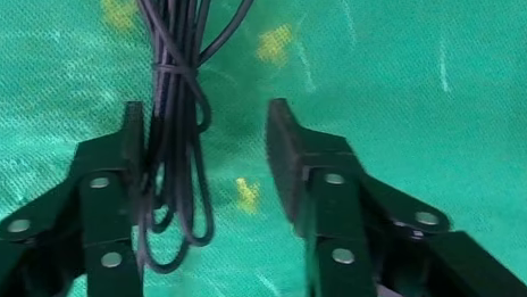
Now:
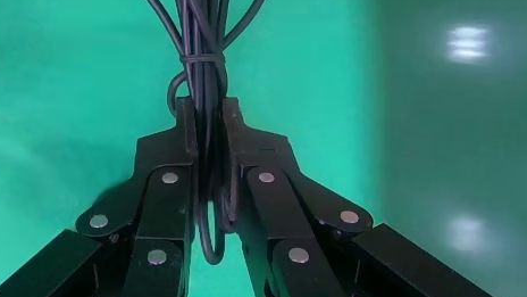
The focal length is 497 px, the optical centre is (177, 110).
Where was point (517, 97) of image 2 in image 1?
out of view
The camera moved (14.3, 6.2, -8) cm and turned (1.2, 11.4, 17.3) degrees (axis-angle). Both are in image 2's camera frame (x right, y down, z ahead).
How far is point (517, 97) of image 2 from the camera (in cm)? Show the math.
Same point in image 1: out of view, so can't triangulate
Depth ≈ 45.1 cm
